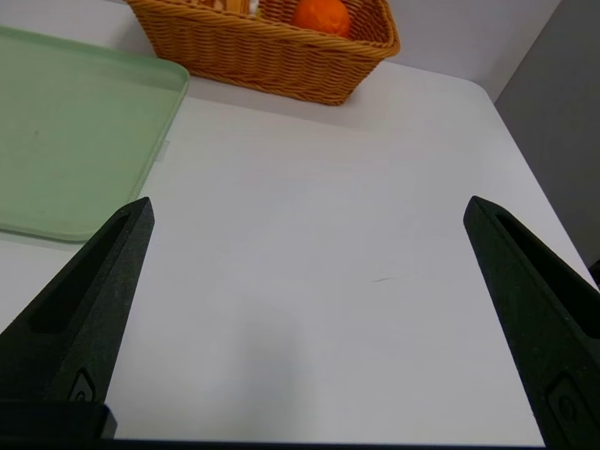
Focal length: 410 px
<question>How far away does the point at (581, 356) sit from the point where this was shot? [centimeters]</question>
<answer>7.3 centimeters</answer>
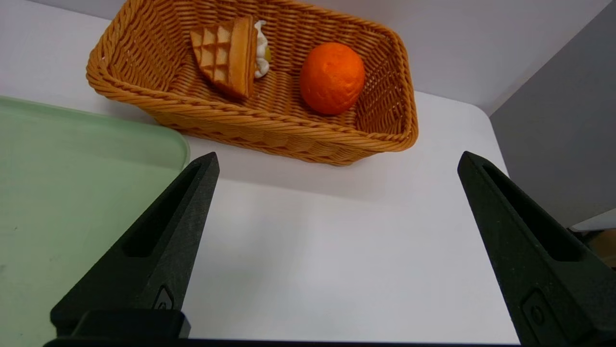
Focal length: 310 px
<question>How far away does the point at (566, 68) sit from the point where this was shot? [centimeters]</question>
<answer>47.1 centimeters</answer>
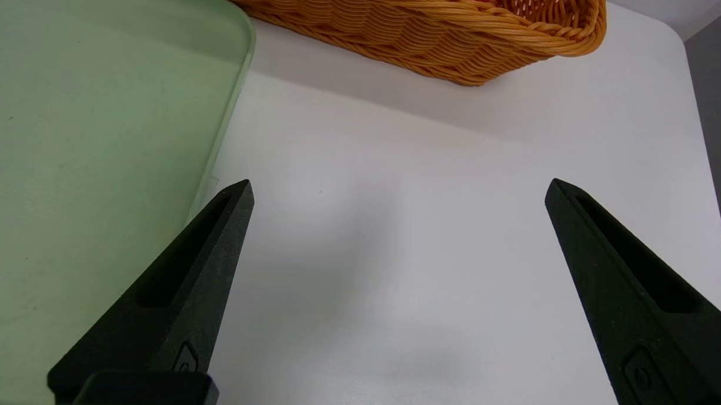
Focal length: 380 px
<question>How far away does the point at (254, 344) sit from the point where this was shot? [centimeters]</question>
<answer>20.5 centimeters</answer>
